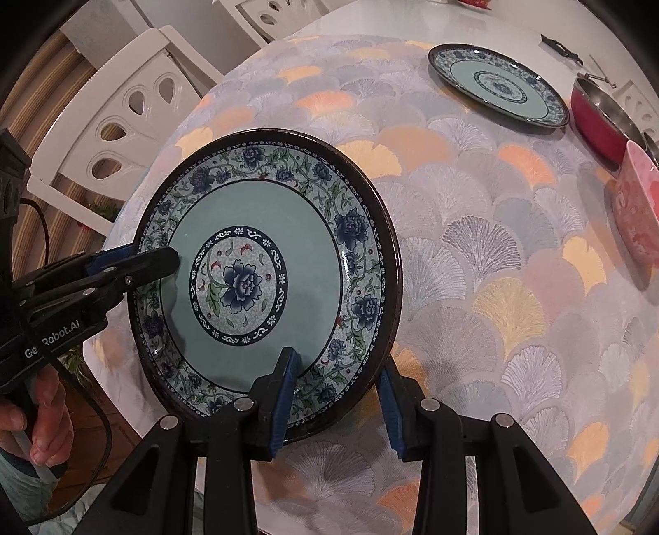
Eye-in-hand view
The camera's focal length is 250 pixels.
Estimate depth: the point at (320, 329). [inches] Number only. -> 4.8
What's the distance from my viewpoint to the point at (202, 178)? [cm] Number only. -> 12.8
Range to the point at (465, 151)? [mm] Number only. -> 154
